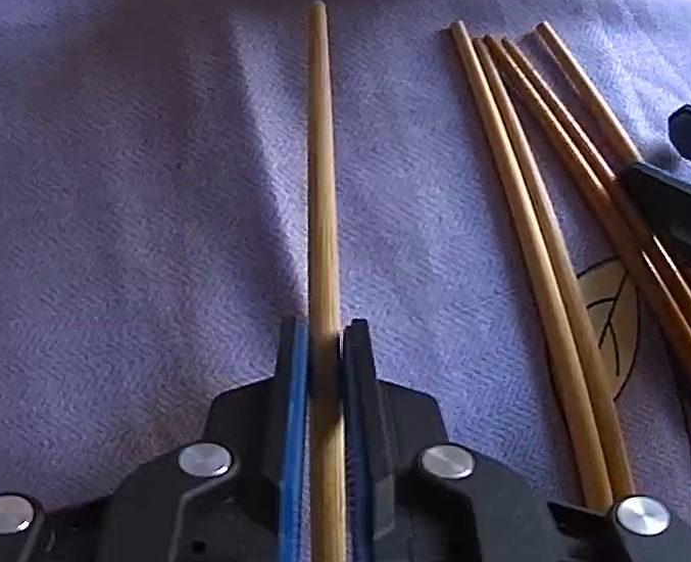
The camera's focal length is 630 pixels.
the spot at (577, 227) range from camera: 6.5 in.
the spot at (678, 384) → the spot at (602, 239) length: 1.9 in.
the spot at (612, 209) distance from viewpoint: 6.5 in.
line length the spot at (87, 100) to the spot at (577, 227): 5.4 in.
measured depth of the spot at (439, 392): 6.0 in.
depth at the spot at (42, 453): 5.3 in.
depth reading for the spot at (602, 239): 6.5 in.
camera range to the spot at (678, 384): 6.4 in.
